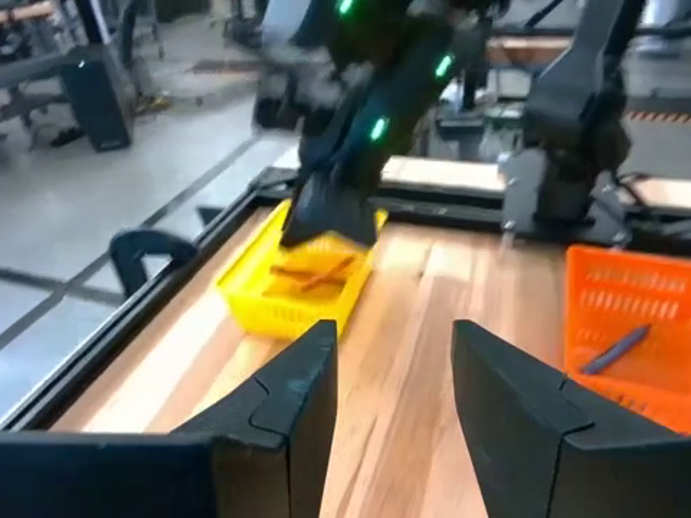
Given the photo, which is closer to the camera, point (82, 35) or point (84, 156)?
point (84, 156)

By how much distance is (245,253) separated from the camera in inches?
16.80

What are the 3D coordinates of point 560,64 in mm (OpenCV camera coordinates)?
(199, -180, 423)

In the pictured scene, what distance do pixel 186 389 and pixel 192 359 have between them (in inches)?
1.26

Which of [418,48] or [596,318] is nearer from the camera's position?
[418,48]

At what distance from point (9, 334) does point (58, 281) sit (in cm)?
31.6

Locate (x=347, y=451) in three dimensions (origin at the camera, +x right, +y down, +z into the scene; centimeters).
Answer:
(0.2, 13.1, 31.6)

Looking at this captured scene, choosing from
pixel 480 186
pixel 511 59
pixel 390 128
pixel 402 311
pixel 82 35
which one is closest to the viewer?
pixel 390 128

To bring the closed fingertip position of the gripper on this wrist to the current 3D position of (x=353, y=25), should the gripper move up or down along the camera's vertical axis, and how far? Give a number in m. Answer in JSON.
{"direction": "up", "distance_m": 0.152}

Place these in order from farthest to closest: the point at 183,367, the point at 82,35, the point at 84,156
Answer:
the point at 82,35 → the point at 84,156 → the point at 183,367

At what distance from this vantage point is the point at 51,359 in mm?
1619

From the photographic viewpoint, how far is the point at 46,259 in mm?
2136

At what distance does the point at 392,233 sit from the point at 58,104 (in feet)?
13.30

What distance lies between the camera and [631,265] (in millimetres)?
381

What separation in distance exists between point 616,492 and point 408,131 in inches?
11.71

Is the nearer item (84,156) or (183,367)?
(183,367)

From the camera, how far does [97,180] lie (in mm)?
2815

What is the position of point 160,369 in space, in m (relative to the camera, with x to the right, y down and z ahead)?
(-0.153, 0.091, 0.389)

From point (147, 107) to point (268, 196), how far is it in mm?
3798

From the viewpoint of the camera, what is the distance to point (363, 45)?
27.7cm

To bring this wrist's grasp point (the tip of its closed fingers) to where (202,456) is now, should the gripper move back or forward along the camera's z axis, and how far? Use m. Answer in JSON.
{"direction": "back", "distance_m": 0.075}

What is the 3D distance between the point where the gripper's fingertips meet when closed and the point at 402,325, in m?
0.31

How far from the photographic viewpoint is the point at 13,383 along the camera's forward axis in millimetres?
1546

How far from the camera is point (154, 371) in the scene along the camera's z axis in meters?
0.39

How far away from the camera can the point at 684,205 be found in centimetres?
53.2

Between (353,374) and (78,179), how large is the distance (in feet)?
9.90

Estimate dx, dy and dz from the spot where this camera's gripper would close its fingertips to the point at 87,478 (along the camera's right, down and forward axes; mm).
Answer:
(-32, -4, -75)
